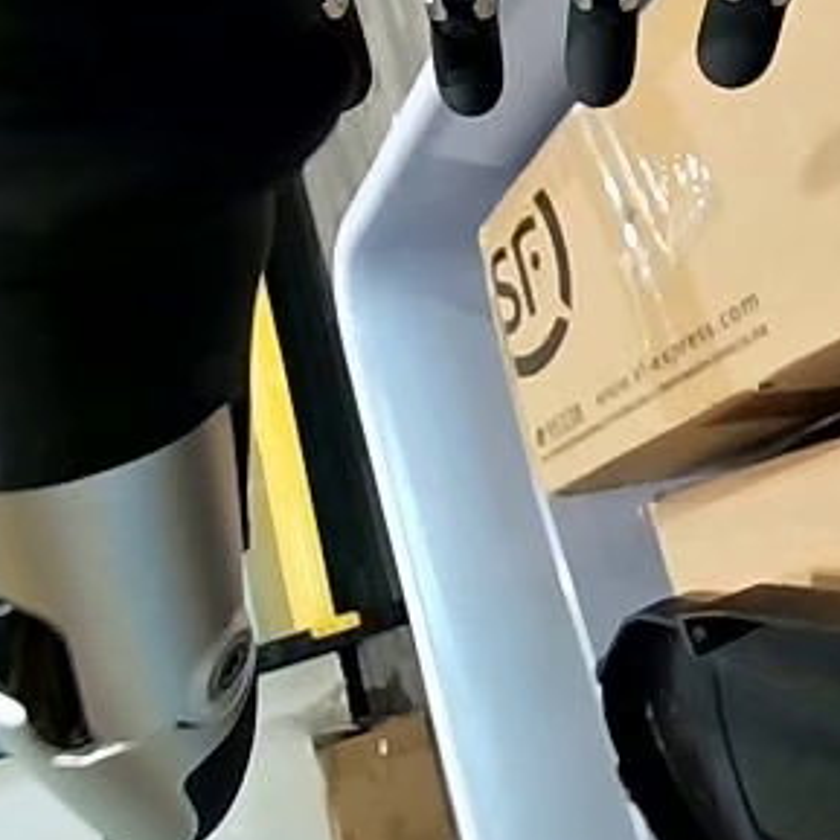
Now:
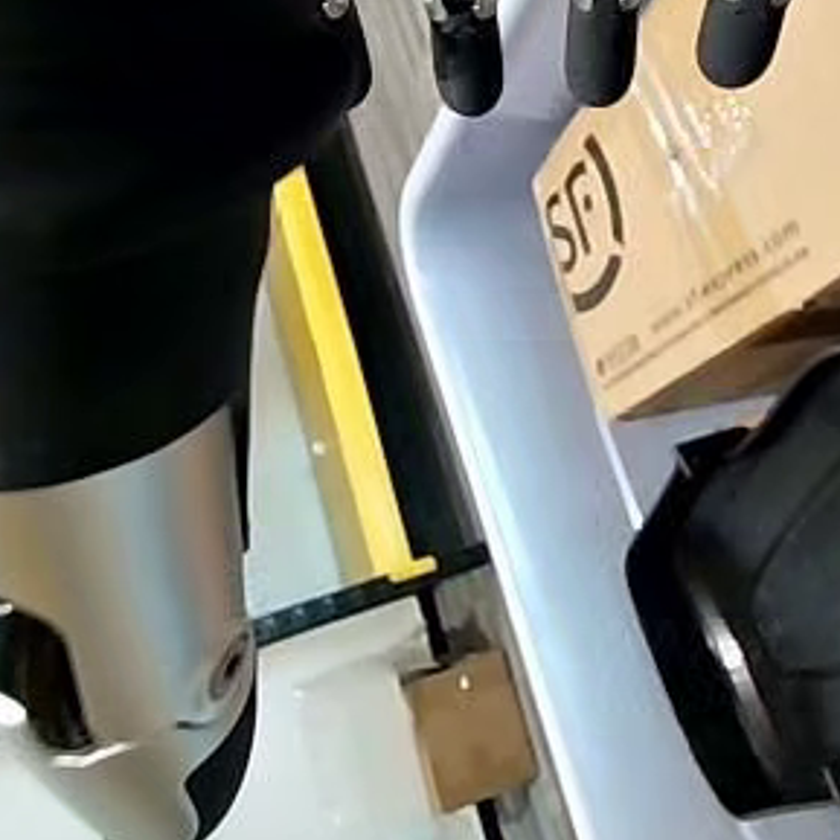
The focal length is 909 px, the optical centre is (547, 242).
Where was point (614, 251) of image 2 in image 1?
[561, 314]
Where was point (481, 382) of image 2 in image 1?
[413, 444]
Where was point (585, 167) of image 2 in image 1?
[534, 222]
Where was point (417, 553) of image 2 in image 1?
[340, 608]
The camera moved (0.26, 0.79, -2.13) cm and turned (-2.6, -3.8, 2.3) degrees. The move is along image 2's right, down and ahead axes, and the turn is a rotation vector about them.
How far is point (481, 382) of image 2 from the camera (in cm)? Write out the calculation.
Same point in image 1: (413, 444)
Lens distortion: small
Without the rotation = (413, 444) rotated by (2.6, 3.8, -2.3) degrees = (482, 404)
Shift in y = 404 - 382 = 22 px
Pixels from centre = 404 - 242 = 162 px
Depth = (focal length * move down - pixels from centre * move ahead) / shift = (909 * 0.79 - 162 * (-2.13)) / 22 = (718.11 - (-345.06)) / 22 = 1063.17 / 22 = 48.3 cm
